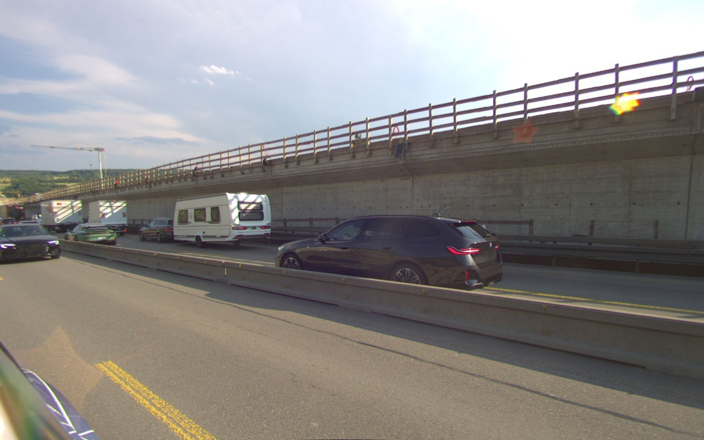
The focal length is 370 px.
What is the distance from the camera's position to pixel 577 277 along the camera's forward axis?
901 cm

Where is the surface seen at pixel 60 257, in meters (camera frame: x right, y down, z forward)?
(-12.38, 1.64, 15.82)

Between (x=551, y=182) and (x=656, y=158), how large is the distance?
3.10m

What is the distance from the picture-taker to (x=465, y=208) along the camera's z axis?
53.1ft

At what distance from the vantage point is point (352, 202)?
20433mm

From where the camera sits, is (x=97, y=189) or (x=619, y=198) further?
(x=97, y=189)

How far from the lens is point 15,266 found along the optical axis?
13.4 metres

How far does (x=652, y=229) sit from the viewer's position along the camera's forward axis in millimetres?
12050

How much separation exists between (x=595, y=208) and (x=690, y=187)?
2.54 m

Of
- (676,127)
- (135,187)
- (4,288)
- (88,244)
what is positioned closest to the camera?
(4,288)

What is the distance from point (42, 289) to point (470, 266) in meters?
9.22

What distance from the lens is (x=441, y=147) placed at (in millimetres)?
15678

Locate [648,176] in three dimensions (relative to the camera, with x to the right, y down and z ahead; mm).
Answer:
(9951, -1342, 12054)

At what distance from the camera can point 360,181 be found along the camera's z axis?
19933 mm

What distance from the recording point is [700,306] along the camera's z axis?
5916 mm

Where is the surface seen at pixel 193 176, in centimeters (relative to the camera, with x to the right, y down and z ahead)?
(-1262, -341, 3009)

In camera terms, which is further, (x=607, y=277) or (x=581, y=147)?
(x=581, y=147)

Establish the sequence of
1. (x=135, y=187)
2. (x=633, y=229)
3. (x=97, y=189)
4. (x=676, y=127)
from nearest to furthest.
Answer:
(x=676, y=127), (x=633, y=229), (x=135, y=187), (x=97, y=189)

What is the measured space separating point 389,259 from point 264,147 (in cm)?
1941

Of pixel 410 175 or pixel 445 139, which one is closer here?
pixel 445 139

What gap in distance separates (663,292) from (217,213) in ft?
51.9

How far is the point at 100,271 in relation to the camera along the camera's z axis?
11.2m

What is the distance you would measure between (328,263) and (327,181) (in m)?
13.9
